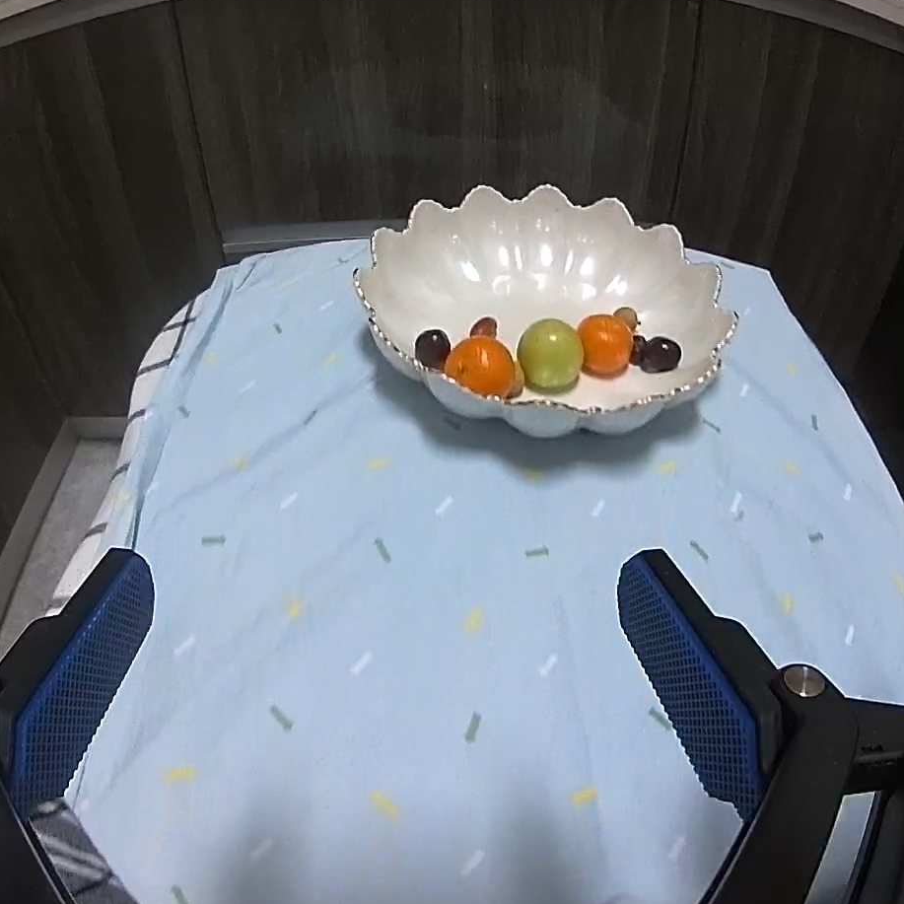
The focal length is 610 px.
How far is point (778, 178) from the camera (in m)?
0.650
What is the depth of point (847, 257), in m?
0.712
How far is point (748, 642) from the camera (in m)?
0.075
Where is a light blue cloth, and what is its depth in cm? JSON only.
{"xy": [383, 755], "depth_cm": 25.4}
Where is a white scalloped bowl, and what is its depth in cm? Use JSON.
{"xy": [531, 257], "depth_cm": 53.2}
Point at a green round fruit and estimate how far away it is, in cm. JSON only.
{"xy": [548, 346], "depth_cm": 41.0}
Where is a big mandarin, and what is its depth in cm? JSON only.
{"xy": [482, 364], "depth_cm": 38.6}
